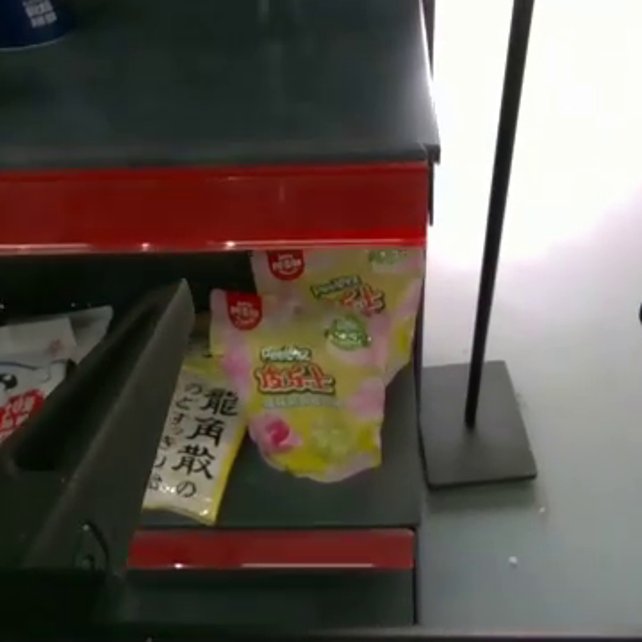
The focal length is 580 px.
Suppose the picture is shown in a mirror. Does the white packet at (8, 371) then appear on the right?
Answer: yes
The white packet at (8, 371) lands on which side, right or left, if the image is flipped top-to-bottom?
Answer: left
